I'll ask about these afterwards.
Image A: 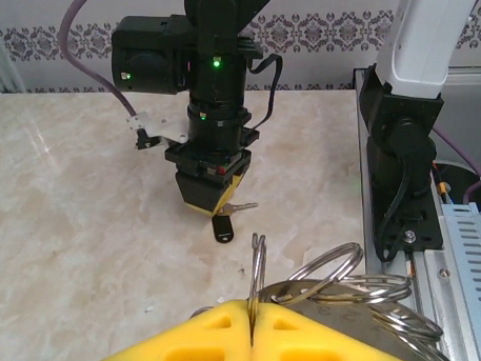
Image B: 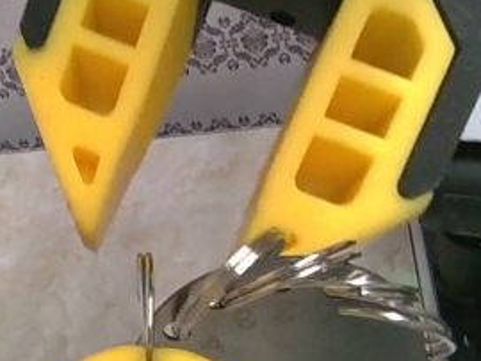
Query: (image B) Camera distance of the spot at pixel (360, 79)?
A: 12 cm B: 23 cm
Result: A
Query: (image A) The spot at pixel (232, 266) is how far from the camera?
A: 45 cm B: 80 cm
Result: A
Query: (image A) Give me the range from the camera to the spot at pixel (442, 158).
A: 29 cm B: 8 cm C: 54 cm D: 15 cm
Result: C
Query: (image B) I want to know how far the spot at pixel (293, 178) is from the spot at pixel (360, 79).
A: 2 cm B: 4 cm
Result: A
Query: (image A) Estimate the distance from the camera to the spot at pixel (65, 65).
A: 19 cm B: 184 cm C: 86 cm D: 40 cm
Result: C
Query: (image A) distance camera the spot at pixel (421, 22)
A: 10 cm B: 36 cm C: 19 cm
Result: B
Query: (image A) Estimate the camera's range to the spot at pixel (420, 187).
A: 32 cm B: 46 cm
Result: B
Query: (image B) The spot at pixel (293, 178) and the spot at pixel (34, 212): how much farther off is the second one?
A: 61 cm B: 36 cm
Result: A
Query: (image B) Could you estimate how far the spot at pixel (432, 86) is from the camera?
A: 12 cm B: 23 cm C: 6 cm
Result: A
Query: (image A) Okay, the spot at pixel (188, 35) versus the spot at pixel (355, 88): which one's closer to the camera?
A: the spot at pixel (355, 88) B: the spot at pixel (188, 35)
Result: B
